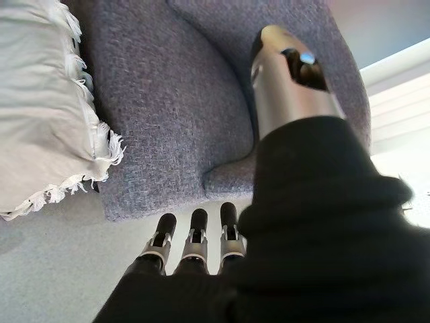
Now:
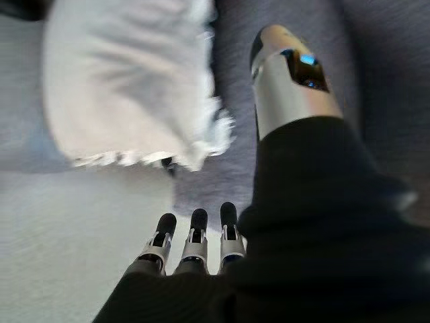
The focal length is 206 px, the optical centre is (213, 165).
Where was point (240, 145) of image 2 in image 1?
[133, 152]
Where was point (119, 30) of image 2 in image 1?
[6, 98]
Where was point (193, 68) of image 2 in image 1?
[74, 109]
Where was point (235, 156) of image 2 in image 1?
[132, 160]
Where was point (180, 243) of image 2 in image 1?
hidden
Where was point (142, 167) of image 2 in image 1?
[77, 200]
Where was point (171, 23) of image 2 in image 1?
[46, 82]
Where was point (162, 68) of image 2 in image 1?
[49, 115]
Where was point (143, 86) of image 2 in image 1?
[38, 132]
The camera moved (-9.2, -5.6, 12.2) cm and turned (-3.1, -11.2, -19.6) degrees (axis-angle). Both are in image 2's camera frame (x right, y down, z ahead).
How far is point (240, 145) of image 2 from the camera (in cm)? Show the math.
Same point in image 1: (133, 152)
Lens distortion: small
Without the rotation = (133, 152) rotated by (3.1, 11.2, 19.6) degrees = (186, 123)
Shift in x = 186 - 240 = -54 px
Pixels from centre = 186 - 213 = -27 px
Depth = (focal length * move right - pixels from centre * move ahead) / shift = (206 * (-9.2) - (-27) * 12.2) / (-54) = (-1895.2 - (-329.4)) / (-54) = -1565.8 / (-54) = 29.0 cm
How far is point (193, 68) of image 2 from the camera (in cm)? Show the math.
Same point in image 1: (74, 109)
Lens distortion: small
Without the rotation = (74, 109) rotated by (3.1, 11.2, 19.6) degrees = (149, 69)
Shift in x = 149 - 193 = -44 px
Pixels from centre = 149 - 213 = -64 px
Depth = (focal length * move right - pixels from centre * move ahead) / shift = (206 * (-9.2) - (-64) * 12.2) / (-44) = (-1895.2 - (-780.8)) / (-44) = -1114.4 / (-44) = 25.3 cm
